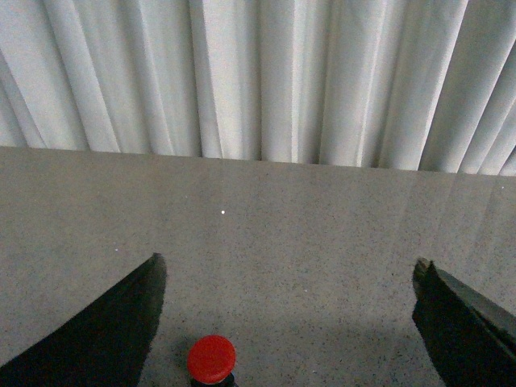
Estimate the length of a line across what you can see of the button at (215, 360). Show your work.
Real size ≈ 3.9 cm
Endpoints: (187, 360), (235, 360)
Apparent size = 235 - 187 = 48 px
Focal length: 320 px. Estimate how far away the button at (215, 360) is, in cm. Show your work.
Distance from the camera = focal length * real size / apparent size = 320 * 3.9 / 48 = 26.0 cm
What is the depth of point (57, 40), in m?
0.615
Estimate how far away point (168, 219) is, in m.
0.541
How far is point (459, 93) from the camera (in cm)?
59.1
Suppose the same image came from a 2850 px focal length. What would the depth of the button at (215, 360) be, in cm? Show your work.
Distance from the camera = focal length * real size / apparent size = 2850 * 3.9 / 48 = 231.6 cm
